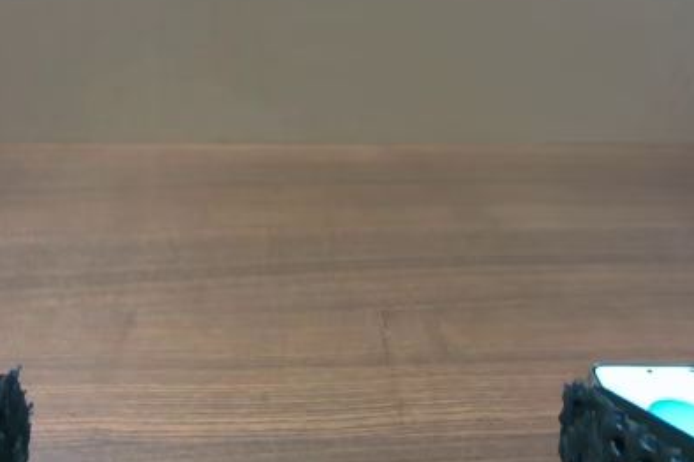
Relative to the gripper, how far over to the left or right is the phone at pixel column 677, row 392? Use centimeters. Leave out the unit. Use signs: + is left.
-20.7

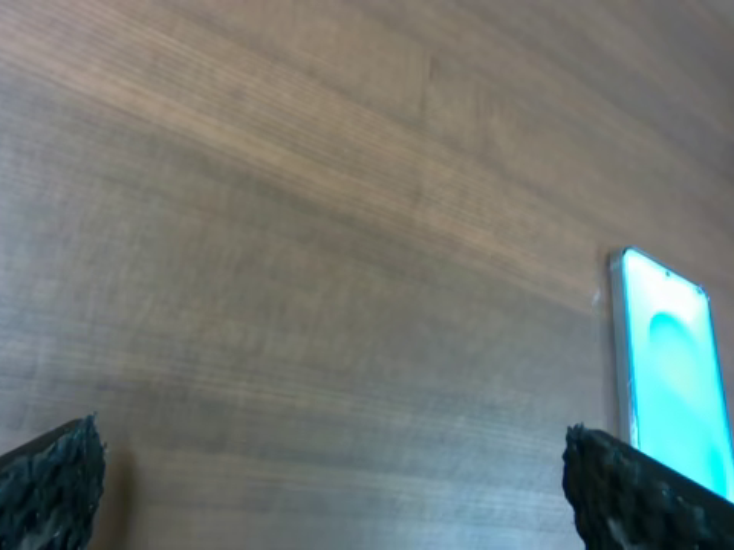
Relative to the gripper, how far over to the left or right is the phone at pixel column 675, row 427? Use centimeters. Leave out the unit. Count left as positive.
-14.5

